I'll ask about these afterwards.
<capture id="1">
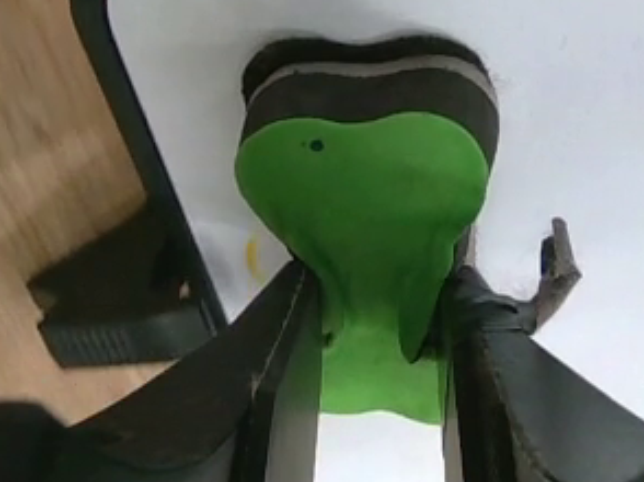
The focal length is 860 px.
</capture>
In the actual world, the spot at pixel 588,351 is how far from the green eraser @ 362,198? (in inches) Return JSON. {"answer_in": 2.9}
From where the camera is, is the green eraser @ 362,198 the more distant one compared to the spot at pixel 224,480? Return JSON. {"answer": true}
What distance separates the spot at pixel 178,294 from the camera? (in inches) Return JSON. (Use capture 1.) {"answer_in": 6.3}
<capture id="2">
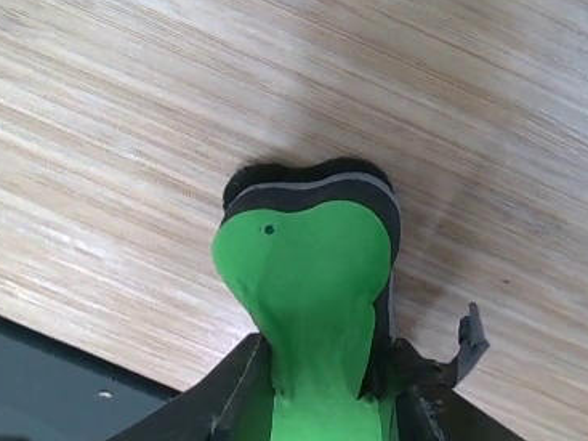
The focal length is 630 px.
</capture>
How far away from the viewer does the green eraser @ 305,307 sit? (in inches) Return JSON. {"answer_in": 5.0}
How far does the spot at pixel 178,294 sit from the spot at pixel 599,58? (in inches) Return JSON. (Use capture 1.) {"answer_in": 3.3}
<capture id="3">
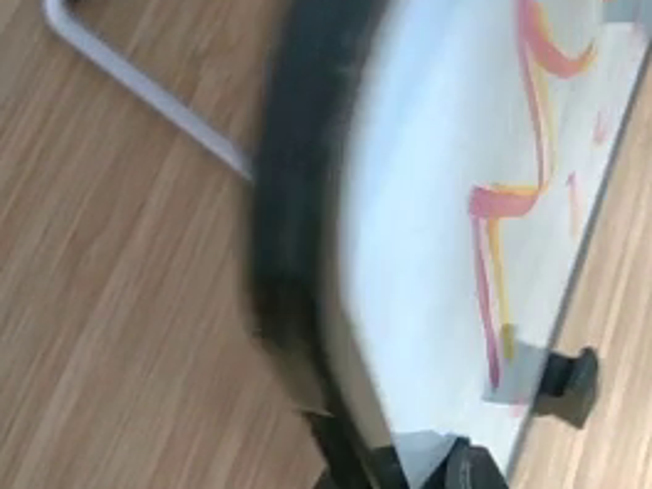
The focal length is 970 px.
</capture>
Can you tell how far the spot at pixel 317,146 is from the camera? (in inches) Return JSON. {"answer_in": 3.0}
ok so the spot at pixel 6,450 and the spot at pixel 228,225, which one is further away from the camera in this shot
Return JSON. {"answer": "spot at pixel 228,225"}
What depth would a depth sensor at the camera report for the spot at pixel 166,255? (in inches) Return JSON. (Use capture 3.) {"answer_in": 9.2}
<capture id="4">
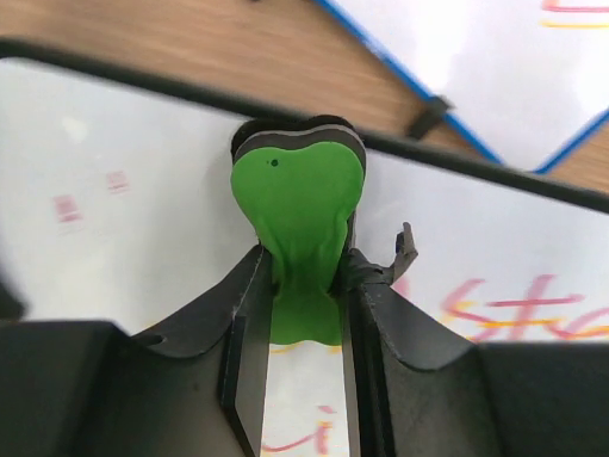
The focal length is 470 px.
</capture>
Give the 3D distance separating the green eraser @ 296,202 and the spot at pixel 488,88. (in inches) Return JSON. {"answer_in": 8.3}
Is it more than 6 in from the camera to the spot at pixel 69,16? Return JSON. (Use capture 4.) {"answer": true}
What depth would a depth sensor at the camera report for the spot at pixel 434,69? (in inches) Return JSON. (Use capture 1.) {"answer_in": 4.5}
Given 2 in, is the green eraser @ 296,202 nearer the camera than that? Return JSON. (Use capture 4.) {"answer": false}
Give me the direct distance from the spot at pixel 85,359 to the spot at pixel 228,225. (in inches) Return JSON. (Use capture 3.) {"answer_in": 1.9}
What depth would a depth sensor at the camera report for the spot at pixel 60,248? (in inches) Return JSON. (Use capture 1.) {"answer_in": 6.9}
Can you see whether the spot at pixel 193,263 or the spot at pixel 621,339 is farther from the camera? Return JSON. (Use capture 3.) {"answer": "spot at pixel 621,339"}
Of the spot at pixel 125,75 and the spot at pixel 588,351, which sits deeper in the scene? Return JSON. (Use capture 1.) {"answer": "spot at pixel 588,351"}
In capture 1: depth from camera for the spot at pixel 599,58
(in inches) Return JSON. {"answer_in": 4.7}
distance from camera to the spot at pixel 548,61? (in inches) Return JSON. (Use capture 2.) {"answer_in": 4.5}
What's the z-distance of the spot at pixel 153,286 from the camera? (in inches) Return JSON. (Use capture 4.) {"answer_in": 6.8}
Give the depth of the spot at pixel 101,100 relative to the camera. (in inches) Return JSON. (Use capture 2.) {"answer_in": 5.6}
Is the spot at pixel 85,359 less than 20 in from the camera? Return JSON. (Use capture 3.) {"answer": true}
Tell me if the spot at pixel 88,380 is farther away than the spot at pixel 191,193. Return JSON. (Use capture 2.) {"answer": true}
